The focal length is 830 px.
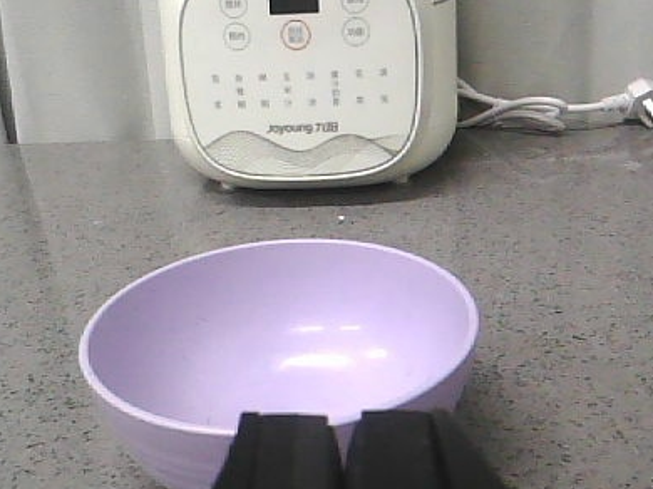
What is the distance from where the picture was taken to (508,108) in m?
0.680

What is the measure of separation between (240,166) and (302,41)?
3.56 inches

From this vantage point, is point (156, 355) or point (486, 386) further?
point (486, 386)

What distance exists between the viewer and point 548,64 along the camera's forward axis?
2.262 feet

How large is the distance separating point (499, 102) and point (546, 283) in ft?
0.962

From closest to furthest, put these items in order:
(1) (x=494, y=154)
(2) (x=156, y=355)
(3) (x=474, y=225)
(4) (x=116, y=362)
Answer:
1. (4) (x=116, y=362)
2. (2) (x=156, y=355)
3. (3) (x=474, y=225)
4. (1) (x=494, y=154)

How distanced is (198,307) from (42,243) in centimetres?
23.5

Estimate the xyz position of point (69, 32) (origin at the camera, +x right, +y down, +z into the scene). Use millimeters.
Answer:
(-218, -180, 715)

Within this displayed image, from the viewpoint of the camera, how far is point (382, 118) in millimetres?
520

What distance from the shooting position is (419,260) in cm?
32.2

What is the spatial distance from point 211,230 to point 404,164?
0.131 m

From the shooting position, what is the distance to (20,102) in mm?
738

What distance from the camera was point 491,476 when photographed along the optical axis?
0.094 m

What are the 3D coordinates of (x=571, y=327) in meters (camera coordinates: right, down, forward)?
(0.114, 0.039, 0.384)

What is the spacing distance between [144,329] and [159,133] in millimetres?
456

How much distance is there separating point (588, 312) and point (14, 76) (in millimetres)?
545

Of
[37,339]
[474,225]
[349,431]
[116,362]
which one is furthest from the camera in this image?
[474,225]

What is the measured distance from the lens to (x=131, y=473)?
1.002 ft

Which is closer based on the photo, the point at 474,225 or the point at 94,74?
the point at 474,225

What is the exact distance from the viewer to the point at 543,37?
26.87 inches

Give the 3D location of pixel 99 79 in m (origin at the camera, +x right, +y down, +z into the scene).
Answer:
(-0.197, -0.144, 0.731)

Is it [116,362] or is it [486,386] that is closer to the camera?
[116,362]

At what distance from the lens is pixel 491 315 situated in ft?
1.308
